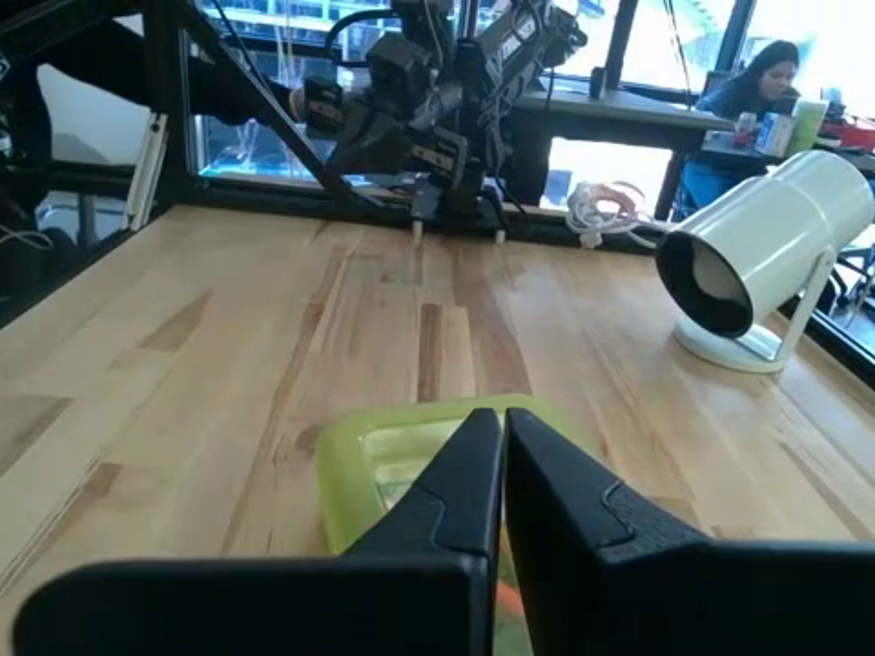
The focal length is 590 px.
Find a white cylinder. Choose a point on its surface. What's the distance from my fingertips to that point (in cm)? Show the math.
Where the fingertips would meet: at (502, 429), depth ~ 10.9 cm
White cylinder: at (762, 226), depth ~ 45.3 cm
Ahead = object depth - fingertip depth = 45.3 - 10.9 = 34.4 cm
Right of the fingertips ~ 23.4 cm
Down from the fingertips ~ -9.7 cm
Total distance = sqrt(ahead**2 + right**2 + down**2) = sqrt(34.4**2 + 23.4**2 + (-9.7)**2) = 42.7 cm
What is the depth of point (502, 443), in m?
0.088
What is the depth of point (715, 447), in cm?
41.6
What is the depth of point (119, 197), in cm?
72.2
